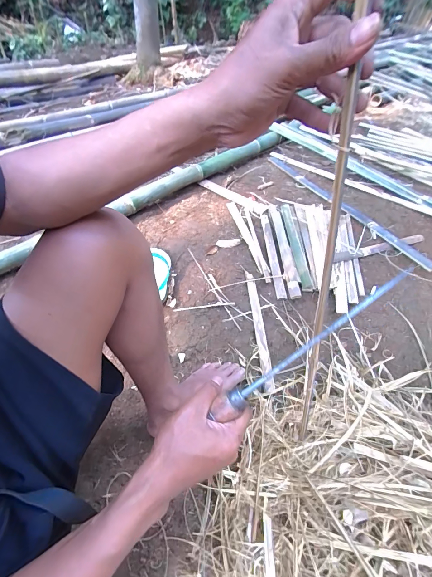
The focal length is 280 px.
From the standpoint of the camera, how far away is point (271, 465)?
1.766 feet

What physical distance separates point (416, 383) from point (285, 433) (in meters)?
0.37

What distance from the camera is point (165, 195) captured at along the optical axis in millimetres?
1100

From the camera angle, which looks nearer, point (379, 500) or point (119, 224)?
point (119, 224)

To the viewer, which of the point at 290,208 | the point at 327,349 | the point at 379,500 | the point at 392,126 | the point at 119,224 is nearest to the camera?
the point at 119,224

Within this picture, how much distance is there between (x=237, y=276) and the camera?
0.88 meters

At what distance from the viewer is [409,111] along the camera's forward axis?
5.646ft

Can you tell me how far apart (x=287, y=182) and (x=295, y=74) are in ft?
3.72

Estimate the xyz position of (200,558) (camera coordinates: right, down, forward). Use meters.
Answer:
(-0.025, 0.448, 0.465)

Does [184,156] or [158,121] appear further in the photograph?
[184,156]

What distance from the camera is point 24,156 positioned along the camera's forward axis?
0.26 m

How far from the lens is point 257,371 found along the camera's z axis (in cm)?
66.7

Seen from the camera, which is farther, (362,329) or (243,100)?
(362,329)

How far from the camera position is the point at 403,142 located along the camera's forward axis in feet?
4.64

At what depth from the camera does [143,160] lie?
24.8 centimetres

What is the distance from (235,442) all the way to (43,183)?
31.5 centimetres

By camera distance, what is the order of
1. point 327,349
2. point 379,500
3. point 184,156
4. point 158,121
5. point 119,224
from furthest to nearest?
point 327,349, point 379,500, point 119,224, point 184,156, point 158,121

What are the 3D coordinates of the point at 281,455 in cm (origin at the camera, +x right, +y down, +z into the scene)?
(12.9, 32.9, 55.4)

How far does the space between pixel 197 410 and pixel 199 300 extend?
0.53 meters

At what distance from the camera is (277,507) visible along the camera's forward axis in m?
0.50

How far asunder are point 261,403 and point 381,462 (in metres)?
0.23

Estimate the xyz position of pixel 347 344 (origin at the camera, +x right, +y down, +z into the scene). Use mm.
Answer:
(357, 151, 761)

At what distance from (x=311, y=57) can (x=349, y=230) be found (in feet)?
3.01
